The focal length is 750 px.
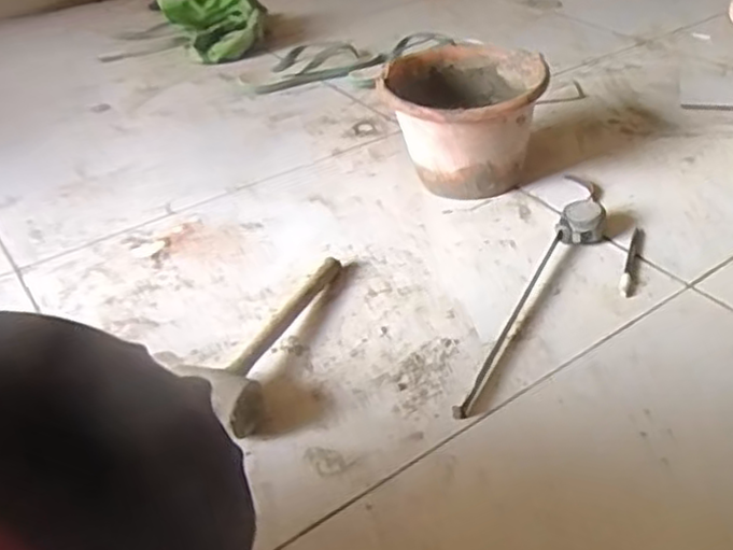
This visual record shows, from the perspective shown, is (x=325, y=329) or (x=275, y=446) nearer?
(x=275, y=446)

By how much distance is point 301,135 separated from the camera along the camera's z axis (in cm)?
139.6

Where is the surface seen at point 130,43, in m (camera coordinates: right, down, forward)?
(-0.571, -0.584, 2.054)

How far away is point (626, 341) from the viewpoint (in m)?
0.800

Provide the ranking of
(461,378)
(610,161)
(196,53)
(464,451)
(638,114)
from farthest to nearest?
(196,53)
(638,114)
(610,161)
(461,378)
(464,451)

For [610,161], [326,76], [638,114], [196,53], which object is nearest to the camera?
[610,161]

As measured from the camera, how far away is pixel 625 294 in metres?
0.868

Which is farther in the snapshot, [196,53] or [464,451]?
[196,53]

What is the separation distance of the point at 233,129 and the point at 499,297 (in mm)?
757

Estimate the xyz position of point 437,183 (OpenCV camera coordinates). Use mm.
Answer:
(110, -136, 1111)

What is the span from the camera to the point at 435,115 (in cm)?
100.3

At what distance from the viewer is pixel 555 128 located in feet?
4.156

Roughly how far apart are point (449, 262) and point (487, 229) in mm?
89

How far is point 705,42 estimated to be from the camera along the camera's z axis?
161.8 centimetres

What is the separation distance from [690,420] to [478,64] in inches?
28.38

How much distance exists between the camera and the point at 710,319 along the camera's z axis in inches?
32.03

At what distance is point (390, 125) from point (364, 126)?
0.047 meters

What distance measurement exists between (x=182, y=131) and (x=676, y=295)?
3.209 feet

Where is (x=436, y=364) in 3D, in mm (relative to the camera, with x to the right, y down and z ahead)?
(80, 99, 823)

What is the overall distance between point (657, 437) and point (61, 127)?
1348 mm

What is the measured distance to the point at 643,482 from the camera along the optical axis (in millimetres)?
639

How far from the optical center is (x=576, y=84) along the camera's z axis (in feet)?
4.717

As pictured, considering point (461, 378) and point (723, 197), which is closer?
point (461, 378)
